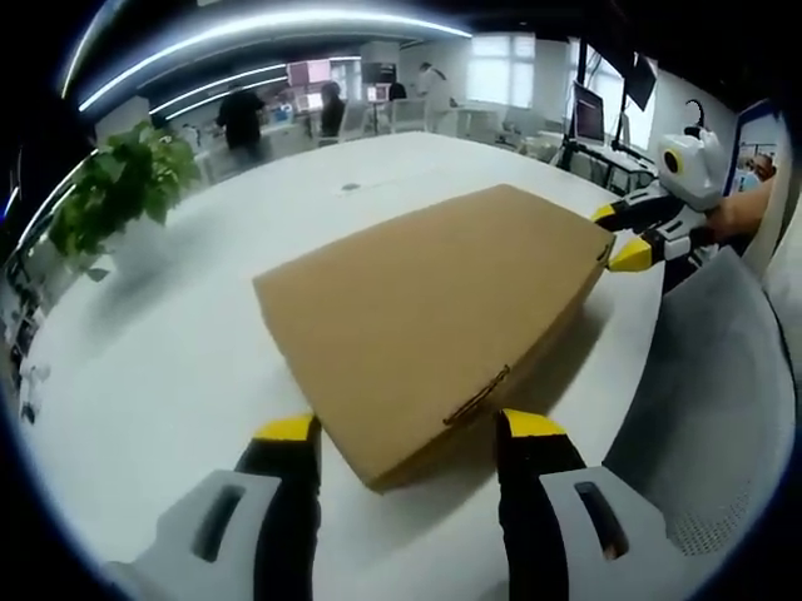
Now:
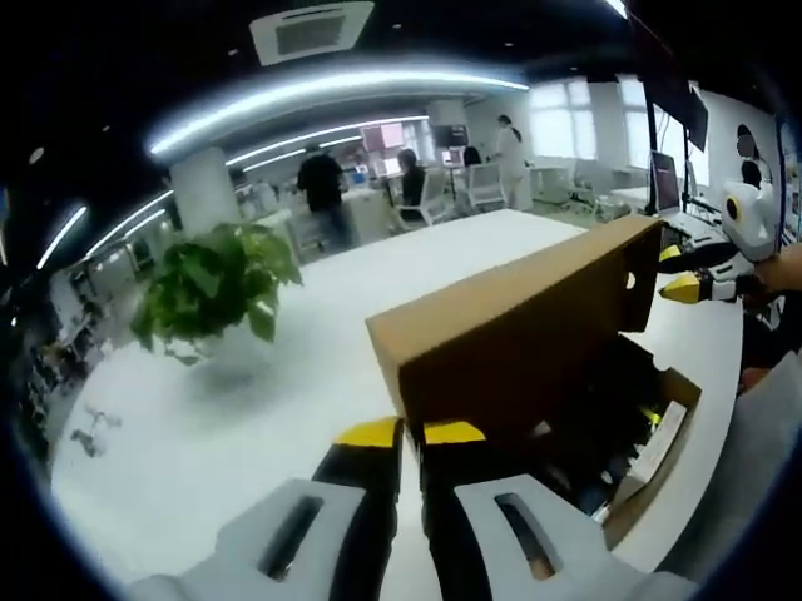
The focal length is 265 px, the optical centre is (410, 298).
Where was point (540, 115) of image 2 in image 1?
[479, 63]
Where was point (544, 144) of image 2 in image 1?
[478, 89]
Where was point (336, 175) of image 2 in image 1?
[257, 111]
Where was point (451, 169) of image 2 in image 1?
[375, 105]
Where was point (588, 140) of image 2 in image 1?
[524, 90]
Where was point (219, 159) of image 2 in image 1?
[143, 109]
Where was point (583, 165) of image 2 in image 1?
[515, 112]
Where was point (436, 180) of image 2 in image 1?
[356, 112]
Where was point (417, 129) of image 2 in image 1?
[348, 69]
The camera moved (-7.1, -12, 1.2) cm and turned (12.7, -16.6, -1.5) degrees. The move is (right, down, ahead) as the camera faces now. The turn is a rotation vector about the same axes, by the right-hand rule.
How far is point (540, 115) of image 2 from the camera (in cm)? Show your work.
In image 1: (479, 63)
Lens distortion: too large to triangulate
Depth ~ 391.4 cm
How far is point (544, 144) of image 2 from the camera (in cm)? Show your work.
In image 1: (478, 89)
Lens distortion: too large to triangulate
Depth ~ 413.6 cm
